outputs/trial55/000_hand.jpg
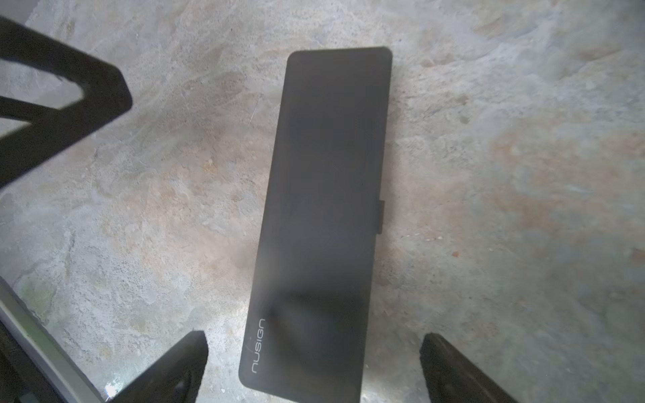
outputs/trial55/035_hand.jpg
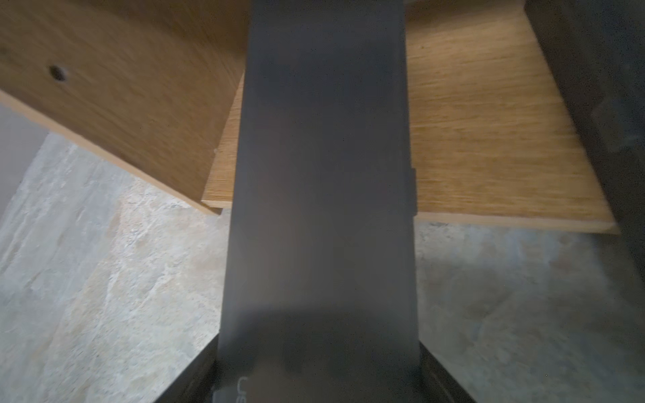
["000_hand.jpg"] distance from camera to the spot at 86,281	20.2 centimetres
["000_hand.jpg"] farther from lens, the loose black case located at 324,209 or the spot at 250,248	the spot at 250,248
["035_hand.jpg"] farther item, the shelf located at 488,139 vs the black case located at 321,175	the shelf
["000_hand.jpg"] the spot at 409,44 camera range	17.3 centimetres
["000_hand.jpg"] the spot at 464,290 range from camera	13.9 centimetres
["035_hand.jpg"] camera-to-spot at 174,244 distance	19.3 centimetres
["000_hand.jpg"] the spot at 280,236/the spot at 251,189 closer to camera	the spot at 280,236
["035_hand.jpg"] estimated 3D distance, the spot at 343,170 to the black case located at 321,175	0.8 centimetres
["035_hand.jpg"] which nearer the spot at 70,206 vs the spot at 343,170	the spot at 343,170
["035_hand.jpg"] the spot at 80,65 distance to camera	10.3 centimetres
